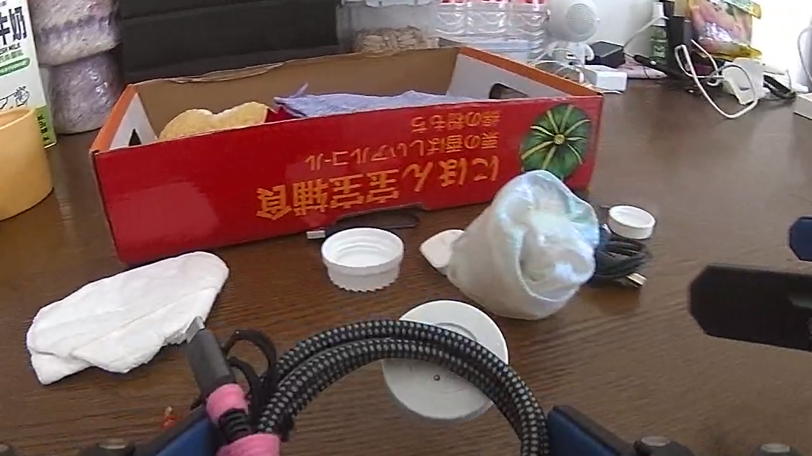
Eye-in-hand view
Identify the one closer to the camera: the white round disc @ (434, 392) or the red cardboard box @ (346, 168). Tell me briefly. Closer: the white round disc
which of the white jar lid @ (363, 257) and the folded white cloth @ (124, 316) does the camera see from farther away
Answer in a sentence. The white jar lid is further.
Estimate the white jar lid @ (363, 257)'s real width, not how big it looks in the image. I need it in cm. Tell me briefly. Approximately 4.0 cm.
